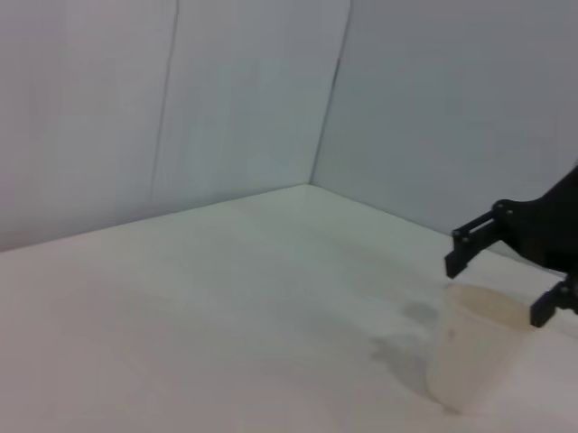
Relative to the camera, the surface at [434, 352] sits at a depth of 42.2 cm.
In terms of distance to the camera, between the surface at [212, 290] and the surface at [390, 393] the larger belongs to the surface at [212, 290].
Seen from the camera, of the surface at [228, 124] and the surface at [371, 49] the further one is the surface at [371, 49].
